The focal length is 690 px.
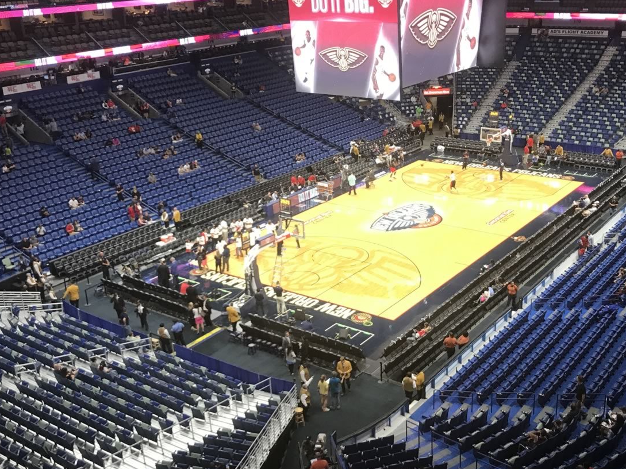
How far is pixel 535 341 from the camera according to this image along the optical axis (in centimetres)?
1877

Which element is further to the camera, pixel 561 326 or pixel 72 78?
pixel 72 78

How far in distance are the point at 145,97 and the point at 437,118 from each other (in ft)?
65.5

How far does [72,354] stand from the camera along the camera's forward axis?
1845 cm

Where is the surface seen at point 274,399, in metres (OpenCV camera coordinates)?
(-0.94, 4.09, 17.02)

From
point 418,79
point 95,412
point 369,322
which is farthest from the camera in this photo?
point 418,79

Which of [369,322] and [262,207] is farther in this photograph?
[262,207]

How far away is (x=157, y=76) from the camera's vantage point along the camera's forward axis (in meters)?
43.0

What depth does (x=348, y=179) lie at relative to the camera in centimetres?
3624

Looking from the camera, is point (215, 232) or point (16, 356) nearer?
point (16, 356)

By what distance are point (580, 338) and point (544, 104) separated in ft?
100

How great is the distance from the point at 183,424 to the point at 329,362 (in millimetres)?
6033

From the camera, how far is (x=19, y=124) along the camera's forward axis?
1421 inches

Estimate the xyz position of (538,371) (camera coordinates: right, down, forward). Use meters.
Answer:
(5.72, 3.46, 16.97)

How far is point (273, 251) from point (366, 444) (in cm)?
1596

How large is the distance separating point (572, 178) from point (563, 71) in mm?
15064

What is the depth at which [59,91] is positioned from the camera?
38.9 metres

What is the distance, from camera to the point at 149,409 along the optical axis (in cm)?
1584

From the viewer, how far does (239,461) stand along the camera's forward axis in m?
13.0

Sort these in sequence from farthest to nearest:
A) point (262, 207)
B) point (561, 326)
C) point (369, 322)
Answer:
point (262, 207)
point (369, 322)
point (561, 326)

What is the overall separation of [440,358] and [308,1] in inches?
627

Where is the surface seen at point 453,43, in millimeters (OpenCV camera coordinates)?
(6196, -8370, 29843)

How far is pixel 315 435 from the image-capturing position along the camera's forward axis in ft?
55.9
